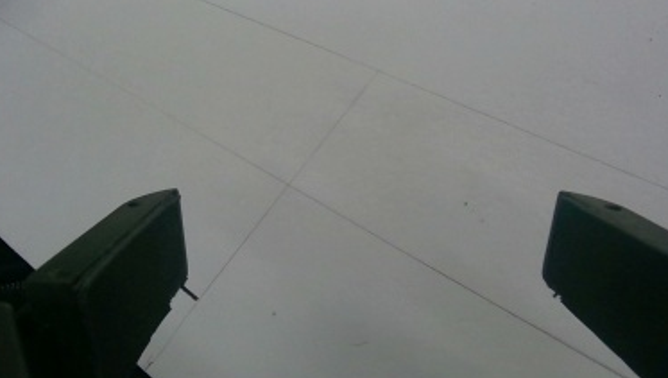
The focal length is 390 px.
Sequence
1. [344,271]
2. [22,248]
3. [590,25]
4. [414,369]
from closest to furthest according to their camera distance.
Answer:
[414,369], [344,271], [22,248], [590,25]

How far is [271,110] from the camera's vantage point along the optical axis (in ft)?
0.768

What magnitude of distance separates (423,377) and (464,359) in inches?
0.74

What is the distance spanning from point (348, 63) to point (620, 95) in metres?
0.154

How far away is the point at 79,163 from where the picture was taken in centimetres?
22.9

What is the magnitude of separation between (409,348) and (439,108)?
0.130m

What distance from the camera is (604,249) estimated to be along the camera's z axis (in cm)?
8.0

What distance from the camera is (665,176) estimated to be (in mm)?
191

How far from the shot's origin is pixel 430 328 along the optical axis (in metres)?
0.170

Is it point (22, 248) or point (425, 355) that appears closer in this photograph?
point (425, 355)

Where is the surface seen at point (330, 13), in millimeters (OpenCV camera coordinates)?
(-3, -122, 268)

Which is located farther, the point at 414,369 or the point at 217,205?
the point at 217,205

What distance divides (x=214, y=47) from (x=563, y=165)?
0.225 m

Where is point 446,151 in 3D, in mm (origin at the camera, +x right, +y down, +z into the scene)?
(60, -20, 210)

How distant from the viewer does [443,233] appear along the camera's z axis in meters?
0.189

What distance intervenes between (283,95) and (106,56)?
138 millimetres

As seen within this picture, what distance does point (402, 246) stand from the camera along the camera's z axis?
0.188m

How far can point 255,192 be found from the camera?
21.0 cm

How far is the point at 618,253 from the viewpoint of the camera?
77mm

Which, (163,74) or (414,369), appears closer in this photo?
(414,369)

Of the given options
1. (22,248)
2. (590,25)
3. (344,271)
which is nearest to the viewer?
(344,271)

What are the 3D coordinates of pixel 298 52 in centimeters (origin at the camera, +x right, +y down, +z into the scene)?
(-2.3, -8.9, 25.4)

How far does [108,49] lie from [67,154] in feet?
0.290
